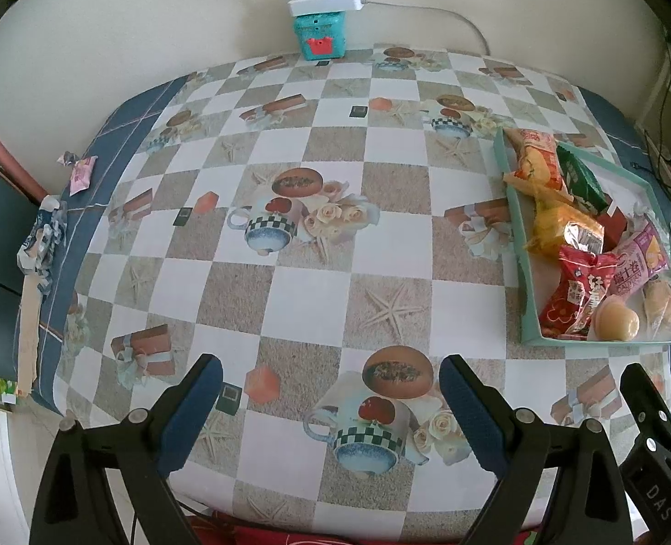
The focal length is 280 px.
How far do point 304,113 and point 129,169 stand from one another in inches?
11.59

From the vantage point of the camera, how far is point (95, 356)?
8.95 inches

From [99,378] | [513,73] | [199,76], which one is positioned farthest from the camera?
[199,76]

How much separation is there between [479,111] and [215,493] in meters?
0.51

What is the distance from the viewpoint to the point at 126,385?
0.21 metres

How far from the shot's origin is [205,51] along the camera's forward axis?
411mm

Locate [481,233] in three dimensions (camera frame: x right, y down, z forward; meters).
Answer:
(0.132, -0.036, 0.229)

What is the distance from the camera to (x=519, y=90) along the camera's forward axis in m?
0.31

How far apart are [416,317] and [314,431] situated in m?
0.12

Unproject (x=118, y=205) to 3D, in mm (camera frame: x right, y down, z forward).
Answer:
(-315, -101, 313)

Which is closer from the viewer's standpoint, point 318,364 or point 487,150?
point 318,364

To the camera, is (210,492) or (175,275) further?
(175,275)

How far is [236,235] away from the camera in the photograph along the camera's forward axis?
0.851 feet

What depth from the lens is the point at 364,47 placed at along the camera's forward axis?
38.9 centimetres

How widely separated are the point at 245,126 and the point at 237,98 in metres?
0.10

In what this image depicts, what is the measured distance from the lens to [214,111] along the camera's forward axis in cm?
36.0

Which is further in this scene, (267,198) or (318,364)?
(267,198)

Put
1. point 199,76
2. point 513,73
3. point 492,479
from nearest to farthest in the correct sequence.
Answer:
point 492,479 → point 513,73 → point 199,76

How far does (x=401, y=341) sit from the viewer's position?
0.668 ft

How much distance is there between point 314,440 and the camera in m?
0.18

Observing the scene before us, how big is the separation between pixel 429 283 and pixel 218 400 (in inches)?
7.75

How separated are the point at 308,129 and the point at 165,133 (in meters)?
0.26

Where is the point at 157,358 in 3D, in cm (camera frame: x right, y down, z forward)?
(-16.9, 8.1, 22.0)
